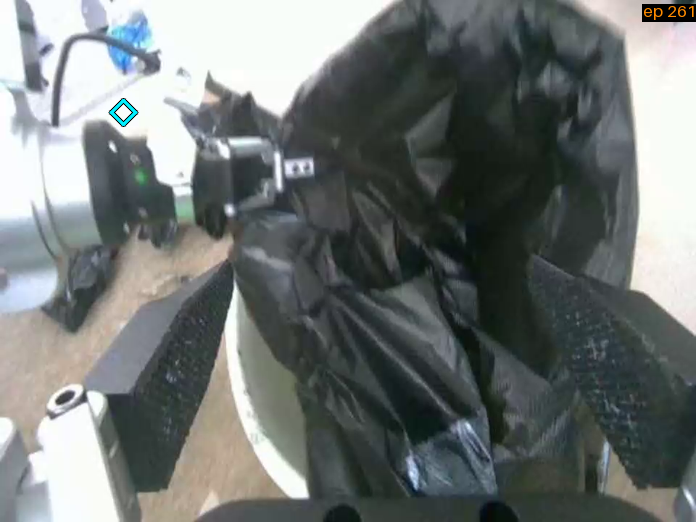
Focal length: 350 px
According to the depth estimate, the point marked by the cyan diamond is 1.6 m from the camera.
